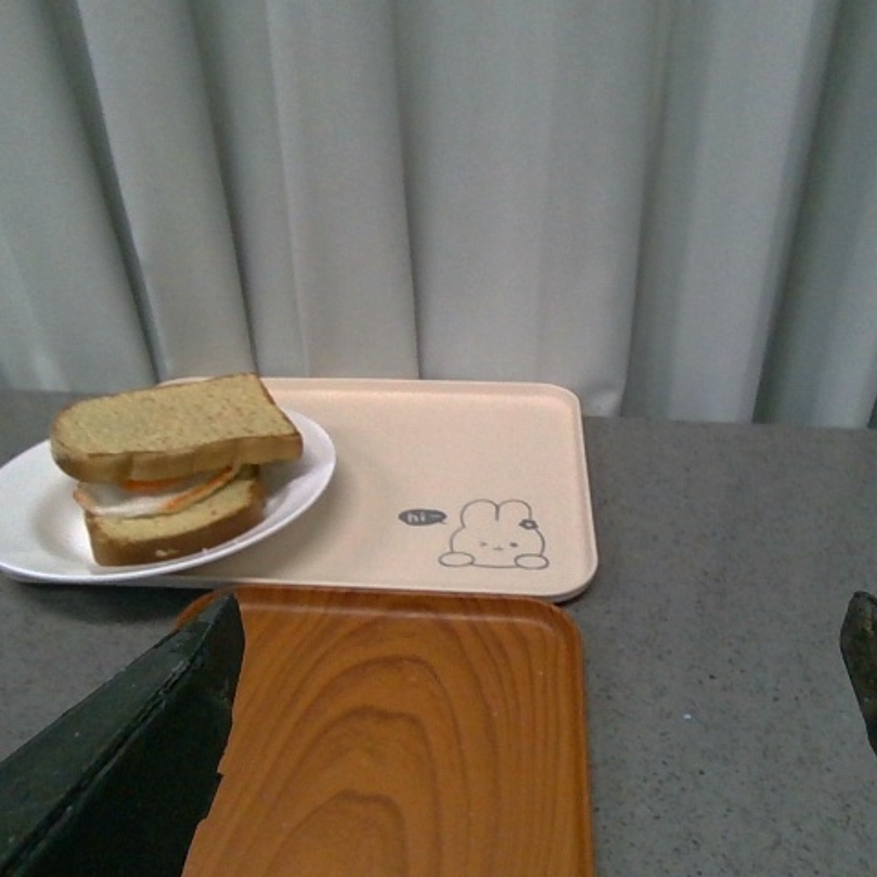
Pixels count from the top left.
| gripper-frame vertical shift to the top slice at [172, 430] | Down: 0.14 meters |
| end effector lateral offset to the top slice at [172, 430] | Left: 0.19 meters |
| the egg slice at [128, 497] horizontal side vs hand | Left |
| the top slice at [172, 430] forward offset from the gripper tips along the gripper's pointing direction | 0.31 meters |
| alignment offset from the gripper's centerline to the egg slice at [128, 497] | Left: 0.21 meters, down: 0.18 meters |
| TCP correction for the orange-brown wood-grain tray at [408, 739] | Left: 0.04 meters, down: 0.23 meters |
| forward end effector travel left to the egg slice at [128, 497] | 0.29 meters |
